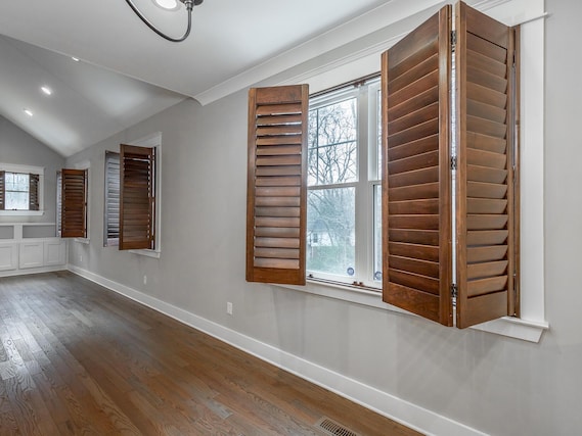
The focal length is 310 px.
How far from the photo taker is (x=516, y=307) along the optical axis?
1.51 m

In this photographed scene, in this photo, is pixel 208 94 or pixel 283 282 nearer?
pixel 283 282

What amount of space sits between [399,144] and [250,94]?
125cm

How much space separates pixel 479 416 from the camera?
1630 mm

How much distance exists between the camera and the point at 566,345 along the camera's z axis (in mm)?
1413

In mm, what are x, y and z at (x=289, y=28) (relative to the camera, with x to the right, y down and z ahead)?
(-10, -1341, 2194)

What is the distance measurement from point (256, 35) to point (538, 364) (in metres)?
2.57

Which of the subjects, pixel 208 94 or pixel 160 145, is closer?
pixel 208 94

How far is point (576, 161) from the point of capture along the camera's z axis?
1.40 meters

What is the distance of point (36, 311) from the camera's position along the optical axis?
3.91m

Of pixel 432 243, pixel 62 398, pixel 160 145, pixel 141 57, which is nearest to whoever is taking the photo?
pixel 432 243

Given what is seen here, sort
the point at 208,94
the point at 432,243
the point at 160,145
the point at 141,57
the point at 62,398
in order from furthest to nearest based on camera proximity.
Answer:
the point at 160,145 > the point at 208,94 > the point at 141,57 > the point at 62,398 > the point at 432,243

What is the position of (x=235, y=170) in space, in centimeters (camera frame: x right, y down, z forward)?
(-53, -46, 295)

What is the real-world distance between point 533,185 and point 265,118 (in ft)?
5.39

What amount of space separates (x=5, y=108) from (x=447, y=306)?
8.15 m

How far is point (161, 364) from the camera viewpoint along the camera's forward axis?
8.46 feet

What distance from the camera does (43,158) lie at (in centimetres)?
681

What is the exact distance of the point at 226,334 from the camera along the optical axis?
10.1ft

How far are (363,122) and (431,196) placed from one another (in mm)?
914

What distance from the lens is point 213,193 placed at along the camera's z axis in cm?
321

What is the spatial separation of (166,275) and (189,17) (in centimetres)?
314

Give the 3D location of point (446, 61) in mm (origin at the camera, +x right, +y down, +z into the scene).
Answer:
(655, -663, 1346)
